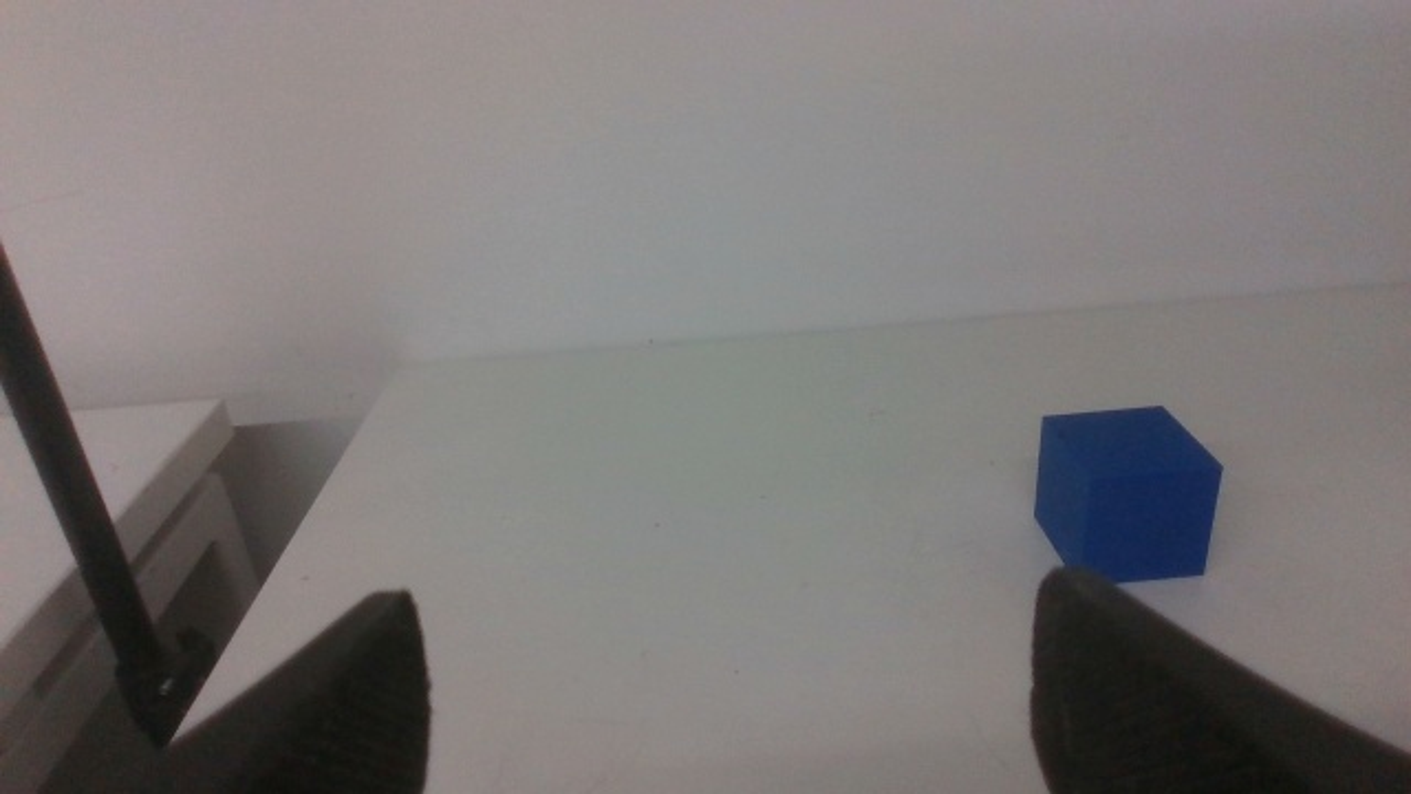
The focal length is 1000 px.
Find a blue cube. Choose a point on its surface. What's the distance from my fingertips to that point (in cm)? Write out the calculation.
Where the fingertips would meet: pixel (738, 657), depth ≈ 11.9 cm
Blue cube: pixel (1129, 490), depth ≈ 37.5 cm
Forward = object depth − fingertip depth = 37.5 − 11.9 = 25.6 cm
Right of the fingertips ≈ 15.5 cm
Down from the fingertips ≈ 0.4 cm
Distance = √(forward² + right² + down²) = √(25.6² + 15.5² + 0.4²) = 29.9 cm
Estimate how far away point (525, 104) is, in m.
0.593
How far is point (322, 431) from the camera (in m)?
0.698
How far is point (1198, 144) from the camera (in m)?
0.605
